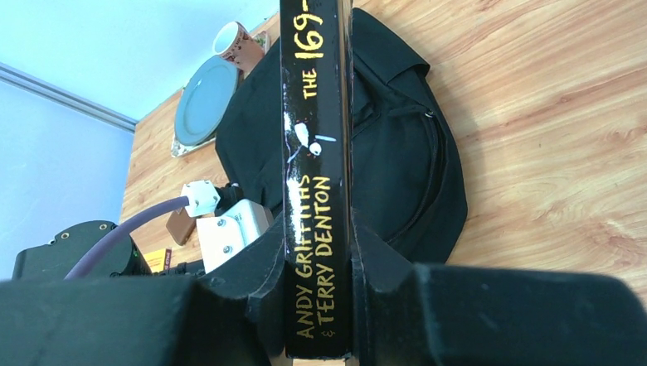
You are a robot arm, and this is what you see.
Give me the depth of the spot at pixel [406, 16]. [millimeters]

512 mm

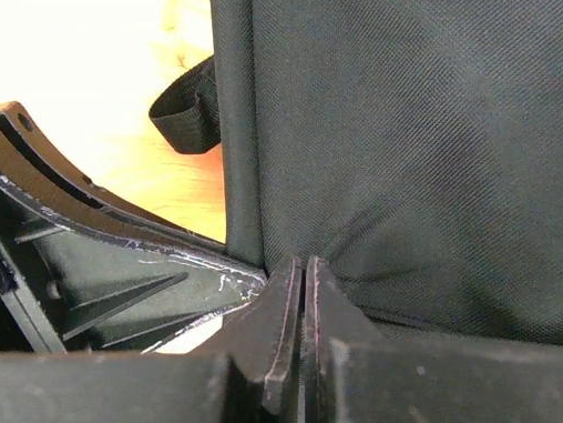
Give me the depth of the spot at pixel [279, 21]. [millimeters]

170 mm

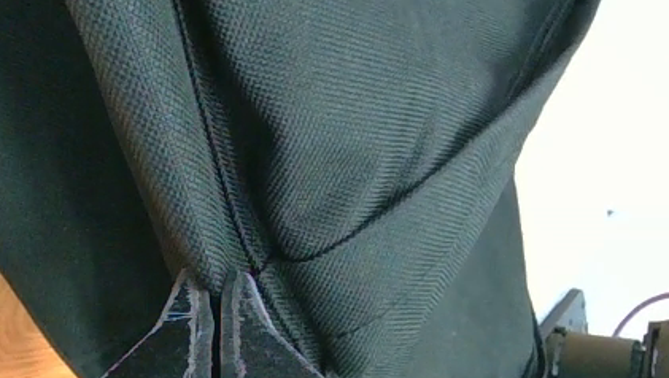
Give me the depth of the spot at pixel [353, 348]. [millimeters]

165 mm

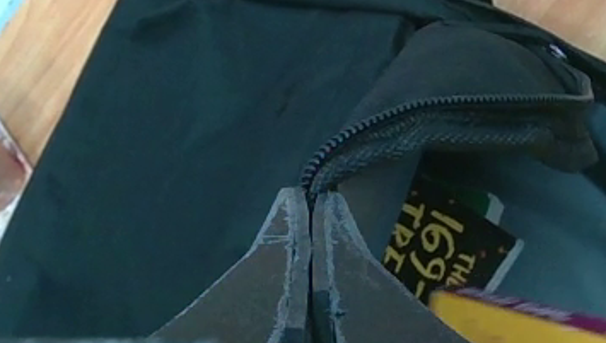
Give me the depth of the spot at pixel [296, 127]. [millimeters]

393 mm

